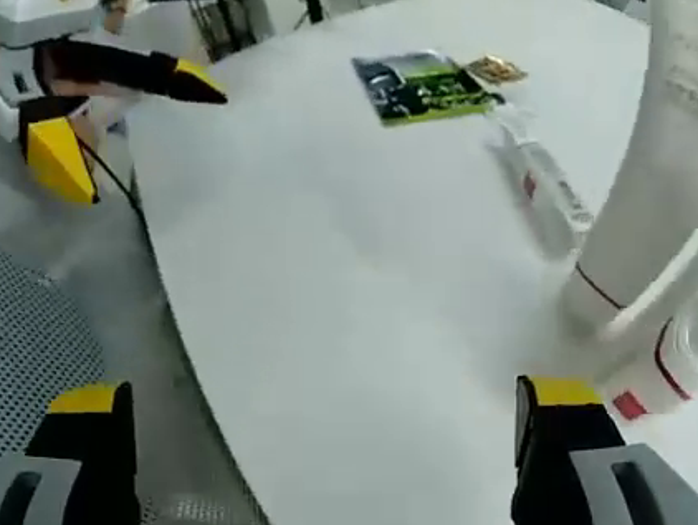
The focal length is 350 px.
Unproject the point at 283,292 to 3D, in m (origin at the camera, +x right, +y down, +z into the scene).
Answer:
(-0.040, 0.019, 0.216)

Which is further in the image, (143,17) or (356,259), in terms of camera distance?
(143,17)

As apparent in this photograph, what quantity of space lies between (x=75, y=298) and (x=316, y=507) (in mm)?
199

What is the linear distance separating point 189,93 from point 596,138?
14.39 inches

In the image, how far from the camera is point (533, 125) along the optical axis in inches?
11.18

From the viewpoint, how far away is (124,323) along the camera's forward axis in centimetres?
20.7

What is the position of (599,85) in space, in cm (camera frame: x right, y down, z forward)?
(33.1, -21.6, 32.3)

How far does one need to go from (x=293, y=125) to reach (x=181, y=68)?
0.443 ft

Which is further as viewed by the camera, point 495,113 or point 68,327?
point 495,113

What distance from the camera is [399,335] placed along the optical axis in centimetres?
19.1

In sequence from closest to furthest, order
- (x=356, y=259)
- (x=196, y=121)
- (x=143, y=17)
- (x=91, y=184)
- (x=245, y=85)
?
(x=91, y=184), (x=356, y=259), (x=196, y=121), (x=245, y=85), (x=143, y=17)

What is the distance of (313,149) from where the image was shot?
293 millimetres

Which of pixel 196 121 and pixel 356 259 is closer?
pixel 356 259

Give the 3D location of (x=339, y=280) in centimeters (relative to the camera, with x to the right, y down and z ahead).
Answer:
(-0.6, 1.1, 21.6)

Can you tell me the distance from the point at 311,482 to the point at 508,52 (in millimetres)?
514

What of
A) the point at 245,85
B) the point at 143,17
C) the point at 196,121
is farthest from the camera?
the point at 143,17

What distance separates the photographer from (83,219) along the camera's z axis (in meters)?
0.218

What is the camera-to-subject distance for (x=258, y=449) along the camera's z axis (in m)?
0.161

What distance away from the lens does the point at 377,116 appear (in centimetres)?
31.2

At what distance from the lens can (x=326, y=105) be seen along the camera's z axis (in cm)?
33.5

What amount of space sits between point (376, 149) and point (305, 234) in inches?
3.99

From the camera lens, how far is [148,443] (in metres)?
0.172

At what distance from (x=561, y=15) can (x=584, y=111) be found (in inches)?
17.33
